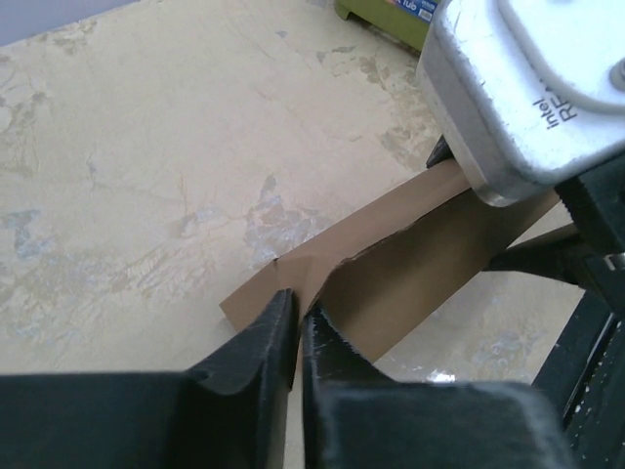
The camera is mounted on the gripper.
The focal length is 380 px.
Input: Tell me whether the spot at (397, 36) is closer to the camera than the spot at (42, 67).
Output: no
Input: What's the range from the camera to the spot at (189, 41)?
Output: 521 millimetres
Input: Would the spot at (172, 410) be farther from the viewpoint than the spot at (64, 304)?
Output: no
Input: What distance is there between the spot at (397, 36) and the spot at (175, 310)?
Output: 485 millimetres
